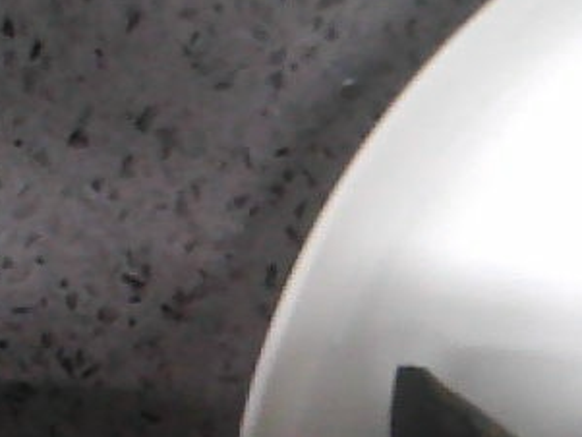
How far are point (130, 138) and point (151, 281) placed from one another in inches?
0.77

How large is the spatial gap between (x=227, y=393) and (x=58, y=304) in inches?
1.01

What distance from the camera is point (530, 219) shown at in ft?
0.426

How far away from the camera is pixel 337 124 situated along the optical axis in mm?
131

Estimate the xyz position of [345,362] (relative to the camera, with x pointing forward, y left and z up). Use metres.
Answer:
(0.128, -0.007, -0.019)

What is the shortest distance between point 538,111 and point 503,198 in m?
0.012

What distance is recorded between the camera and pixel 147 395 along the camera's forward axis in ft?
0.410

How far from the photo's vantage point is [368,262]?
12.4cm

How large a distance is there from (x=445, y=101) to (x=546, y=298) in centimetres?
3.1

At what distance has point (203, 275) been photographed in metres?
0.127

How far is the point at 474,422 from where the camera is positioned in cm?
10.5

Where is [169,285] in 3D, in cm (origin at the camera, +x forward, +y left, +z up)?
(12.6, 1.6, -0.9)

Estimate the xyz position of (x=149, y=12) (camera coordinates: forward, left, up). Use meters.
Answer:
(0.127, 0.019, 0.028)

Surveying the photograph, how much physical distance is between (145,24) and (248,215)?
0.096 ft

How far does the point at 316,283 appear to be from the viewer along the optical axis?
12.2cm

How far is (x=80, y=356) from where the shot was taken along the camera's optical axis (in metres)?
0.124

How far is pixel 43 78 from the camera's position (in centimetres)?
12.5
